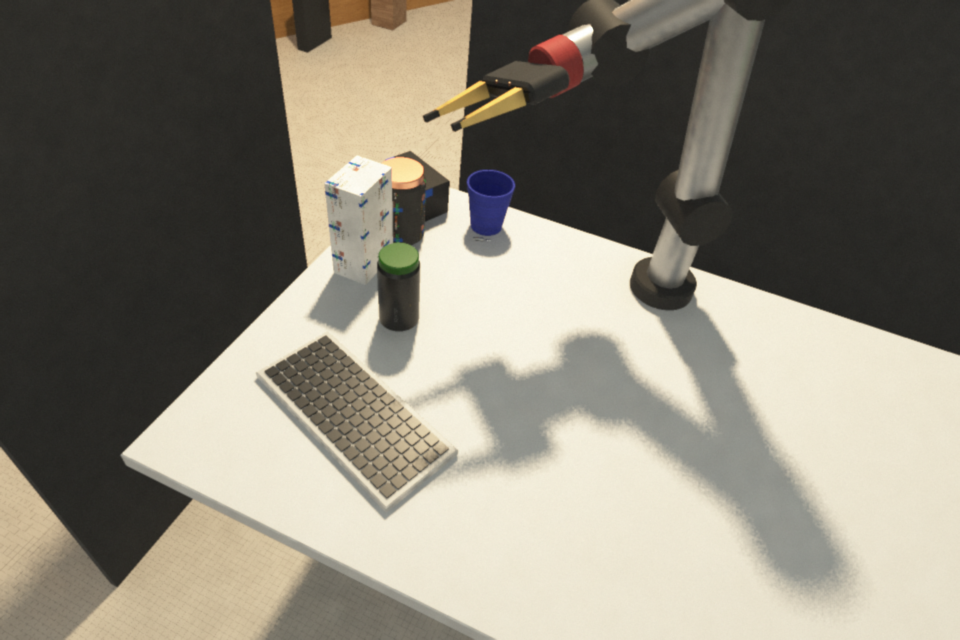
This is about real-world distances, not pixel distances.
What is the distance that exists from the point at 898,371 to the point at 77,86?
1377 millimetres

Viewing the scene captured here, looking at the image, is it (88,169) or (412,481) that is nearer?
(412,481)

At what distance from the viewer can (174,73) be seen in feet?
3.60

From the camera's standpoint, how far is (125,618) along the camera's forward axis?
1.41 meters

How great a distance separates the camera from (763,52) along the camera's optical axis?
1.26 meters

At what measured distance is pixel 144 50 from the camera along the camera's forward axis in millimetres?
1028

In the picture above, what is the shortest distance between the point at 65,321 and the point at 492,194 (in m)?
0.78

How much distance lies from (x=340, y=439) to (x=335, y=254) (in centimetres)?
35.9

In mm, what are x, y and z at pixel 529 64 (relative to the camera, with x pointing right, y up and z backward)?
(68, 352, -886)

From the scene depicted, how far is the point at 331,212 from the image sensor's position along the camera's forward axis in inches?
41.08

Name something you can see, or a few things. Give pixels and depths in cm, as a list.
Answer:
- jar (398, 286): 97.7 cm
- box (359, 217): 102.3 cm

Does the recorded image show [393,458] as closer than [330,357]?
Yes

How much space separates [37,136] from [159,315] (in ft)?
1.44

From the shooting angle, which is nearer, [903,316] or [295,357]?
[295,357]

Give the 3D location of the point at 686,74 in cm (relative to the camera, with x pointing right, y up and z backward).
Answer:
(43.1, 51.3, -134.4)

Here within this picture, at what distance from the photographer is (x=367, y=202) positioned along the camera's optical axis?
102.0cm

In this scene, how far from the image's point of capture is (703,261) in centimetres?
161.5

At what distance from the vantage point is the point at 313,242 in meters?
2.35
